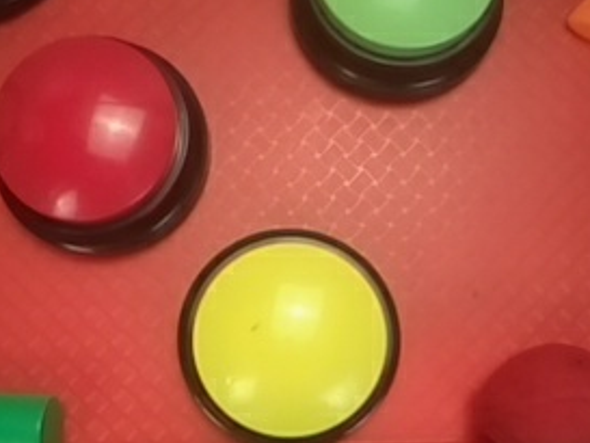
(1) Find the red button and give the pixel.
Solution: <91, 139>
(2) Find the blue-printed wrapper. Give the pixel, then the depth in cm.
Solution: This photo doesn't show any blue-printed wrapper.
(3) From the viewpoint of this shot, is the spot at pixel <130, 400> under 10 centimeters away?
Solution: nope
